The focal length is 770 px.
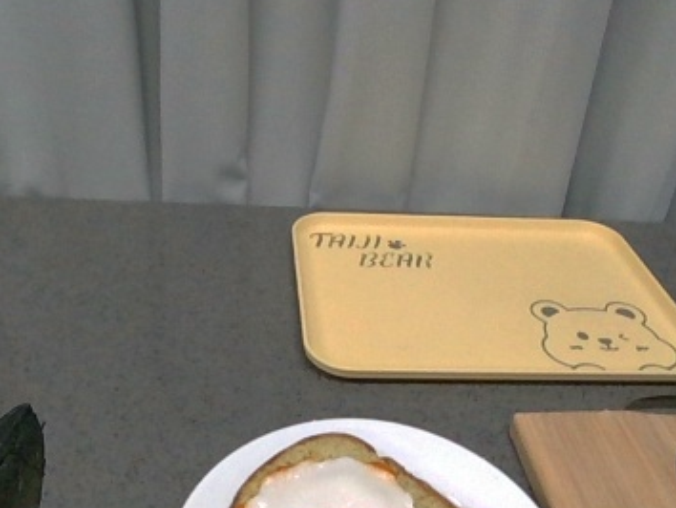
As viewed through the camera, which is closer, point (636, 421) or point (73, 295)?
point (636, 421)

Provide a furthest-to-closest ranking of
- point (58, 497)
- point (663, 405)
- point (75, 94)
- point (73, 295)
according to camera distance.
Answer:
point (75, 94) → point (73, 295) → point (663, 405) → point (58, 497)

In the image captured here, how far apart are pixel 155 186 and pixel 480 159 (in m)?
0.316

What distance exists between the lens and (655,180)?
2.549ft

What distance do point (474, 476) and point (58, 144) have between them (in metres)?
0.491

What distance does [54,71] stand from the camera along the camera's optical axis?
0.664m

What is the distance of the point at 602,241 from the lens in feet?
2.467

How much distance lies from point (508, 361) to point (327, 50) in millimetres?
311

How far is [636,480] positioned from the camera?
46.2 cm

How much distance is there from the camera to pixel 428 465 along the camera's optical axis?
43.2cm

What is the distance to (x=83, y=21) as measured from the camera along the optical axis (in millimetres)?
644

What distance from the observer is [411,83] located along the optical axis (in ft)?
2.275

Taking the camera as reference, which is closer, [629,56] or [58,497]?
[58,497]

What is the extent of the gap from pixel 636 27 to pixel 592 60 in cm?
5.0

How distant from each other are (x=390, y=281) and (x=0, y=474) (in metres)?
0.580

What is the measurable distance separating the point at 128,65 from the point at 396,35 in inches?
9.21

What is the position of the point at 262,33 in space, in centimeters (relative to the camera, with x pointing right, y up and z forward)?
(-6.6, 19.0, 66.5)

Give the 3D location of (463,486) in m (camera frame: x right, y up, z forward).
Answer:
(0.069, -0.129, 0.422)

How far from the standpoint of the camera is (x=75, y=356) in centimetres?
52.7

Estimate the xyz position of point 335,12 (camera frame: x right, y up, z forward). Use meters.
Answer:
(-0.003, 0.205, 0.661)

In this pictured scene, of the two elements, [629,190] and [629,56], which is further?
[629,190]

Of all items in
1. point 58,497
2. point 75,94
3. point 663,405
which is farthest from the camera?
point 75,94

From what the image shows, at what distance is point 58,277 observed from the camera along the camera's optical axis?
61.3 cm
